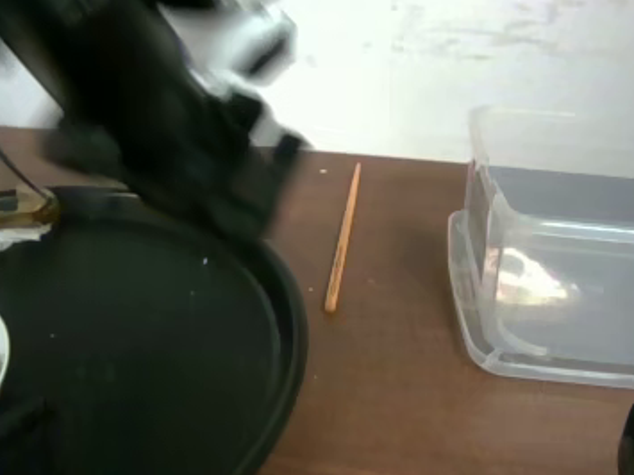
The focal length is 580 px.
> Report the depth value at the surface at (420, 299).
about 40.9 cm
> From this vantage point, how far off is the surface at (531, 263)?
about 30.4 cm
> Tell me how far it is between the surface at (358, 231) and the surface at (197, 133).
about 24.6 cm
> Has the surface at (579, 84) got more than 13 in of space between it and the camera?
yes
